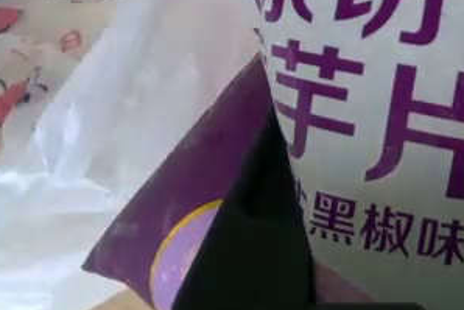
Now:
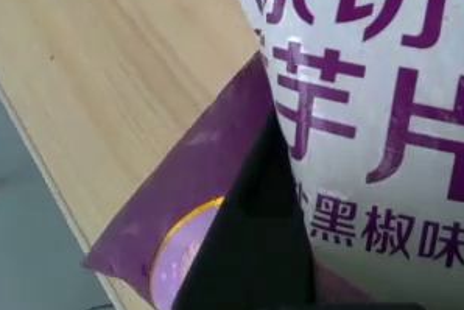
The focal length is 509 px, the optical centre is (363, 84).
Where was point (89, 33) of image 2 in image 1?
out of view
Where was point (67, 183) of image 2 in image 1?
out of view
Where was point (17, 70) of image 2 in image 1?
out of view
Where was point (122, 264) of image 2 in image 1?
on the gripper
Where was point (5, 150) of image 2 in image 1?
out of view
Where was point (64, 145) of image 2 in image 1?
out of view
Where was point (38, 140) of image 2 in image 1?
out of view
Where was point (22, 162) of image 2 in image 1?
out of view
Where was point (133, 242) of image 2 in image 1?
on the gripper
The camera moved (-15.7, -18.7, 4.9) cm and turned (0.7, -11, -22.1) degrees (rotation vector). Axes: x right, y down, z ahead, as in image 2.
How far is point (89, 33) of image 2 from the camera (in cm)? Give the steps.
Match in image 1: out of view, so can't triangulate
Depth ≈ 48.5 cm
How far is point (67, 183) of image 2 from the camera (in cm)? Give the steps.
Match in image 1: out of view, so can't triangulate
Depth ≈ 40.8 cm
